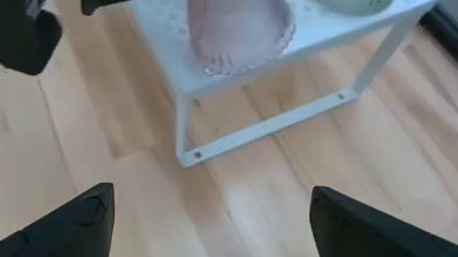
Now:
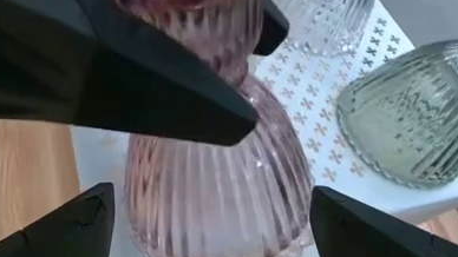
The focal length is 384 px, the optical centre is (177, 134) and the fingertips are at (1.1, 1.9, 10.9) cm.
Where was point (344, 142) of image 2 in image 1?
out of view
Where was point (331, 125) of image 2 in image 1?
out of view
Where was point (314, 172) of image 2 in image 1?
[294, 19]
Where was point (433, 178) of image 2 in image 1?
[374, 6]
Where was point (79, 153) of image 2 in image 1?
[154, 40]
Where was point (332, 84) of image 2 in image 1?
out of view
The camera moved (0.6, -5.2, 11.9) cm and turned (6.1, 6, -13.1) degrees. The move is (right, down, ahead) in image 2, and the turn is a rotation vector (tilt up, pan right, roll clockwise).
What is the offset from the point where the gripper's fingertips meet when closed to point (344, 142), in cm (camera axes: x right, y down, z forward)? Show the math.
Same point in image 1: out of view, so can't triangulate
Estimated depth ≈ 19.0 cm
Right of the camera = (x - centre x) * depth / focal length = (344 - 177) * 19.0 / 384 = 8.3 cm
Down from the camera = (y - centre y) * depth / focal length = (142 - 134) * 19.0 / 384 = 0.4 cm
From the fingertips = (right, down, depth) - fingertips = (8.3, 0.4, 19.0) - (1.1, 1.9, 10.9) = (7.2, -1.5, 8.1) cm
Between the fingers? no
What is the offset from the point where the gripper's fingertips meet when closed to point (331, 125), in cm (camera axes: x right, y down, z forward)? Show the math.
Same point in image 1: out of view, so can't triangulate
Estimated depth ≈ 19.4 cm
Right of the camera = (x - centre x) * depth / focal length = (331 - 177) * 19.4 / 384 = 7.8 cm
Down from the camera = (y - centre y) * depth / focal length = (125 - 134) * 19.4 / 384 = -0.5 cm
From the fingertips = (right, down, depth) - fingertips = (7.8, -0.5, 19.4) - (1.1, 1.9, 10.9) = (6.7, -2.4, 8.5) cm
Between the fingers? no
